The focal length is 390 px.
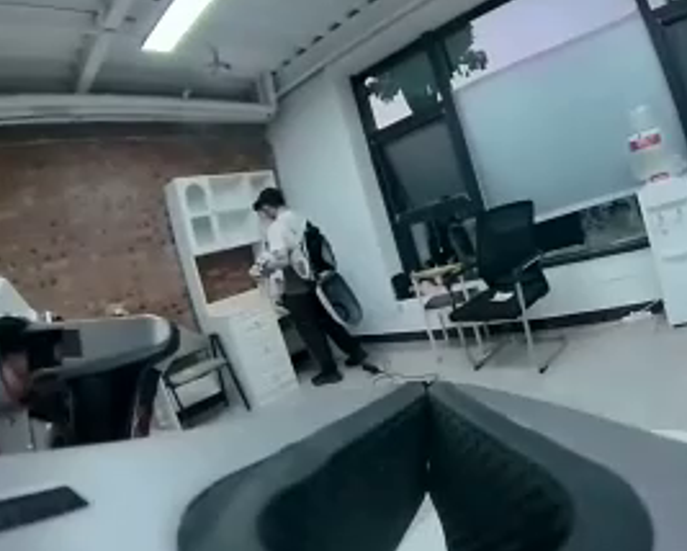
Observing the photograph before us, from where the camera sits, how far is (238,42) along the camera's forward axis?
308.3cm

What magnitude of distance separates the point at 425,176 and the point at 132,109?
2.651m

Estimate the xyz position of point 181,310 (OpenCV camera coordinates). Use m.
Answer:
(-1.430, 0.330, 3.496)

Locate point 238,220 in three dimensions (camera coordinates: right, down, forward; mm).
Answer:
(-1003, -498, 3691)

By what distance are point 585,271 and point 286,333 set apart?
2.776 meters

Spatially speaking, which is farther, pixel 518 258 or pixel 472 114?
pixel 472 114

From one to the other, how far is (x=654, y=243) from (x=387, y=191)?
8.096 ft

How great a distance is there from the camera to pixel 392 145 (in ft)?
11.771

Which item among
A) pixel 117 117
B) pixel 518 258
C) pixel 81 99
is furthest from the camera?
pixel 117 117

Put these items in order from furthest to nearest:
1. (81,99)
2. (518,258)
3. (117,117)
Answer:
(117,117), (81,99), (518,258)

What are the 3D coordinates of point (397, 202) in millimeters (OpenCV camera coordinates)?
(514, -706, 3710)

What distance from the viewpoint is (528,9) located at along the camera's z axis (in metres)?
2.331

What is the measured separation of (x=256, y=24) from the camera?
2853 mm

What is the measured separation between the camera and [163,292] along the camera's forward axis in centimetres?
340.0

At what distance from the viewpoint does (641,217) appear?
2.226 metres

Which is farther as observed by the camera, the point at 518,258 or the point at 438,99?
the point at 438,99

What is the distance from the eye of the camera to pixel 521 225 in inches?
89.60

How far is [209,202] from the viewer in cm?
347.3

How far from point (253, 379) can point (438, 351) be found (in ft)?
4.799

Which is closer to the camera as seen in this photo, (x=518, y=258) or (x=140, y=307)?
(x=518, y=258)

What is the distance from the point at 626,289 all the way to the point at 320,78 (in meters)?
3.307

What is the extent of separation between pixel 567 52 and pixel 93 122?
13.037ft

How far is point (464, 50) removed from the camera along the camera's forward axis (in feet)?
9.227
